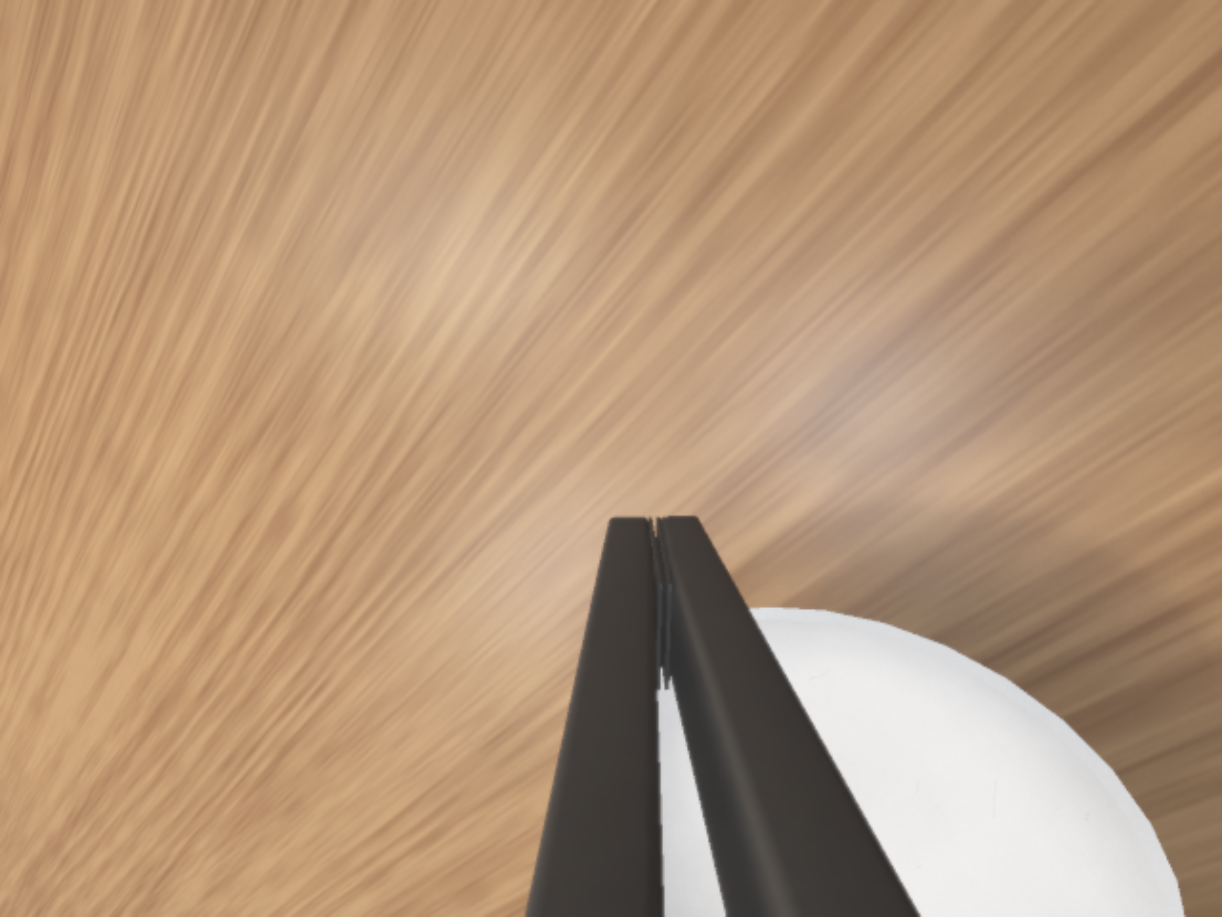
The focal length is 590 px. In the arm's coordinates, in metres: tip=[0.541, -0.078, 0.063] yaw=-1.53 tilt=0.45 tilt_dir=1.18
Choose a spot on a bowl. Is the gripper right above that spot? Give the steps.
Bowl: at (940, 782)
Going straight down, the gripper lands at: (712, 500)
Gap right in the image ≈ 0.068 m
Gap up in the image ≈ -0.074 m
Image right, in the arm's axes = (cos(yaw), sin(yaw)) = (cos(-1.53), sin(-1.53)) = (0.041, -0.999)
Image up, in the arm's axes = (-sin(yaw), cos(yaw)) = (0.999, 0.041)
Move = gap right × image right + gap up × image up = 0.068 × (0.041, -0.999) + (-0.074) × (0.999, 0.041) = (-0.071, -0.071) m
Target = tip + move = (0.541, -0.078) + (-0.071, -0.071) = (0.470, -0.149) m
Length of the move = √((-0.071)² + (-0.071)²) = 0.100 m
Lined up (within 0.02 m)? 0.100 ≥ 0.02, so no
